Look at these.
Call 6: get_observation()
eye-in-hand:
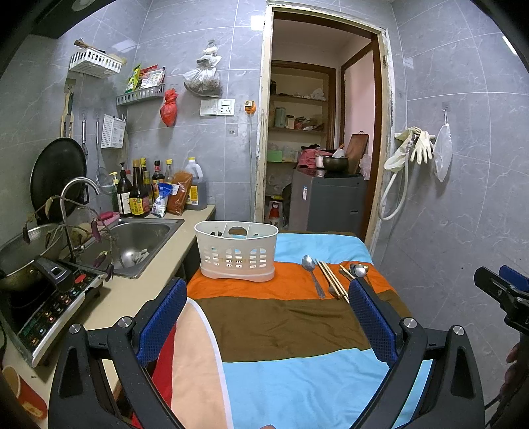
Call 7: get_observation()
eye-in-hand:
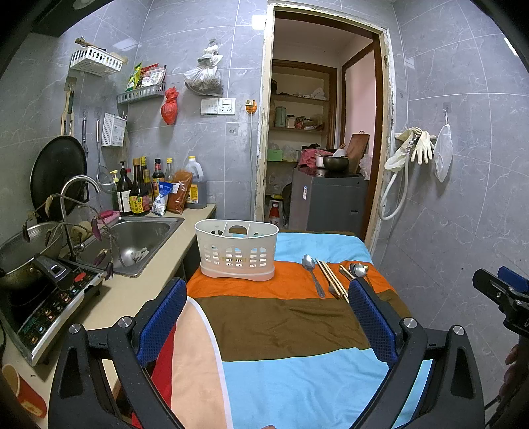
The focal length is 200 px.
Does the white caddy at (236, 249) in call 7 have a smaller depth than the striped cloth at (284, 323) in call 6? No.
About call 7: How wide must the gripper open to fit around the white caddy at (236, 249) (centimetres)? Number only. 17.7
